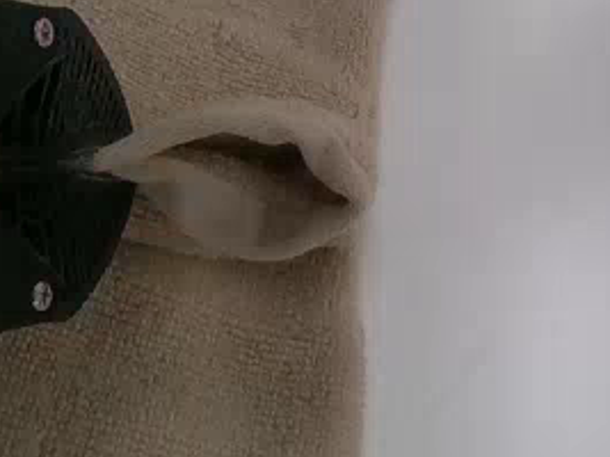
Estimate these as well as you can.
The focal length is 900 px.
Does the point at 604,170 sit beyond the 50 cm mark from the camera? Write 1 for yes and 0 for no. 0
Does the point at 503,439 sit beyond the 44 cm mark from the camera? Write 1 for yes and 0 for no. 0
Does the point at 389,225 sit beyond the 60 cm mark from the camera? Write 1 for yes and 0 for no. 0
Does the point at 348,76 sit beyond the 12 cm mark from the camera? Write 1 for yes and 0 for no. 1
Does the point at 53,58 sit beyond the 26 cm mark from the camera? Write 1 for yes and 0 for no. 0
